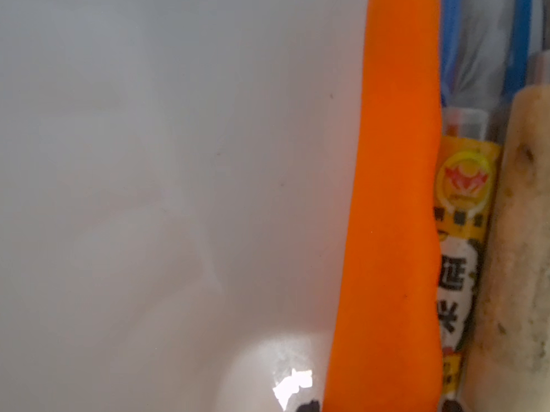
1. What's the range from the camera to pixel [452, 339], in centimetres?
Its depth is about 9.2 cm.
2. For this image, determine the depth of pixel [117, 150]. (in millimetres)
Looks like 109 mm.
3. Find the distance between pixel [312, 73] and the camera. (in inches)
About 4.0 in.
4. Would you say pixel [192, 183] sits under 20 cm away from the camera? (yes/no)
Yes
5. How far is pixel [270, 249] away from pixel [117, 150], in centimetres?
Just about 4.6 cm.
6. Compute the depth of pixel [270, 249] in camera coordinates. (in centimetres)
Its depth is about 11.4 cm.
